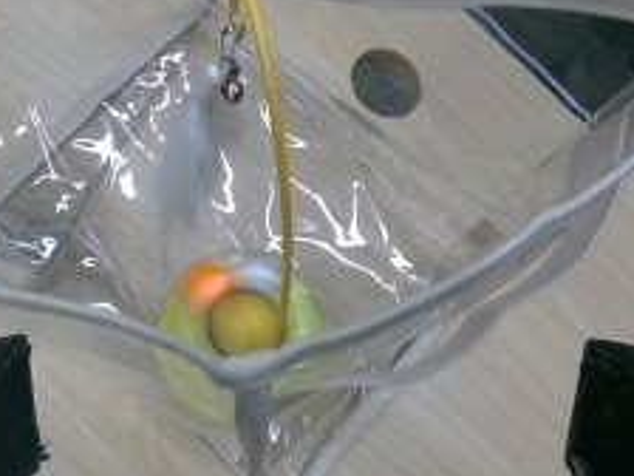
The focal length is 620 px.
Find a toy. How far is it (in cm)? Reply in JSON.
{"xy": [241, 327], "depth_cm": 30.3}
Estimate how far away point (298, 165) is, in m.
0.38
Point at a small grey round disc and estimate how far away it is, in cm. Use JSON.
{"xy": [386, 80], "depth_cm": 40.5}
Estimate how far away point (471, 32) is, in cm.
42.2
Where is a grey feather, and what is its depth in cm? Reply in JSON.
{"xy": [179, 179], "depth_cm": 36.6}
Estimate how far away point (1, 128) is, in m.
0.35
